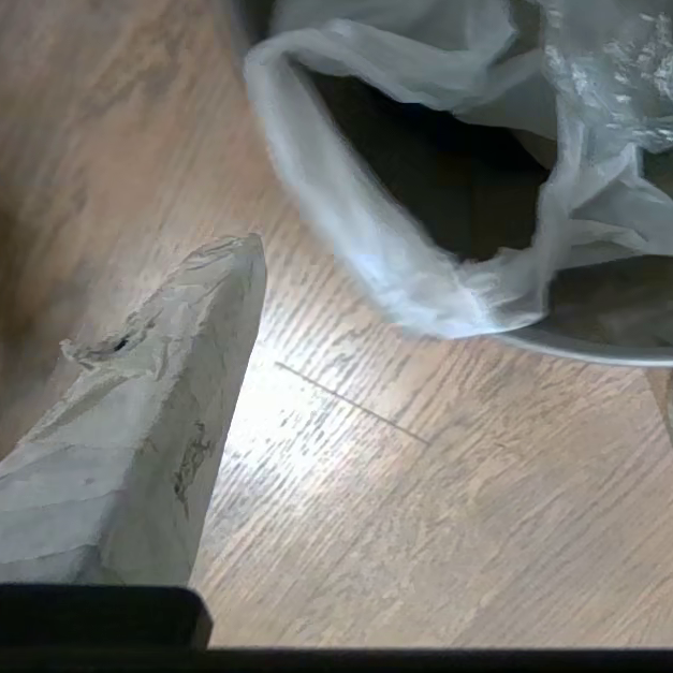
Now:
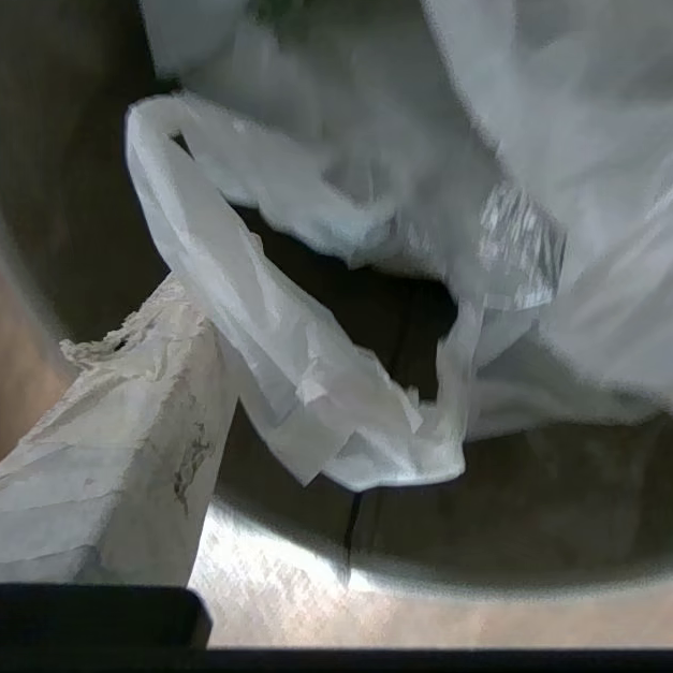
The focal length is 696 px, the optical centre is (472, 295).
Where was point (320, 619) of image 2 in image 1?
[329, 472]
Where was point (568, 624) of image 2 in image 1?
[557, 491]
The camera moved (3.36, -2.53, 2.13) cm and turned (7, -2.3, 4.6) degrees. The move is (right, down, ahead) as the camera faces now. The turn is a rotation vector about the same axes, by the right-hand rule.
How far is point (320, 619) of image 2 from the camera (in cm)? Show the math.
Match in image 1: (329, 472)
Lens distortion: small
Without the rotation = (329, 472) rotated by (-7, 2.3, -4.6) degrees = (371, 575)
Disparity in x = 371 - 320 = 51 px
Pixels from centre = 371 - 472 = -101 px
Depth = (focal length * move right - pixels from centre * move ahead) / disparity = (696 * 3.36 - (-101) * 2.13) / 51 = (2338.56 - (-215.13)) / 51 = 2553.69 / 51 = 50.1 cm
